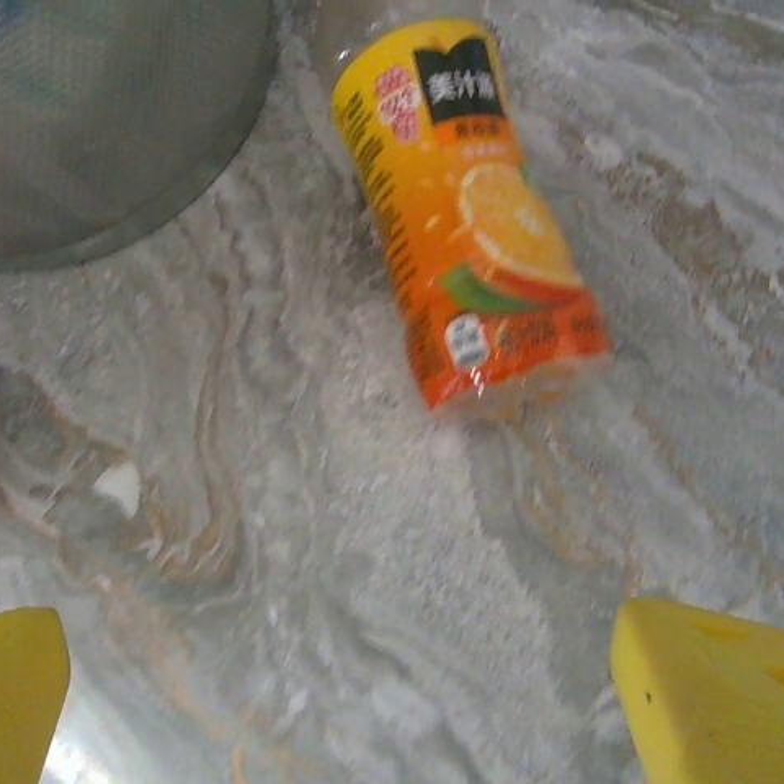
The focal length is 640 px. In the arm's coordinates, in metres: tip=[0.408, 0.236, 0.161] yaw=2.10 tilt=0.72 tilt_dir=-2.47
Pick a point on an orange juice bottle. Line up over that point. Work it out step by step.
Orange juice bottle: at (498, 306)
Spot straight below the gripper: (386, 597)
Gap right in the image ≈ 0.039 m
Gap up in the image ≈ 0.082 m
Image right, in the arm's axes = (cos(yaw), sin(yaw)) = (cos(2.10), sin(2.10)) = (-0.505, 0.863)
Image up, in the arm's axes = (-sin(yaw), cos(yaw)) = (-0.863, -0.505)
Move = gap right * image right + gap up * image up = 0.039 * (-0.505, 0.863) + 0.082 * (-0.863, -0.505) = (-0.090, -0.008) m
Target = tip + move = (0.408, 0.236) + (-0.090, -0.008) = (0.318, 0.228) m
Distance to move = sqrt((-0.090)^2 + (-0.008)^2) = 0.090 m
Already lined up (within 0.02 m)? 0.090 >= 0.02, so no
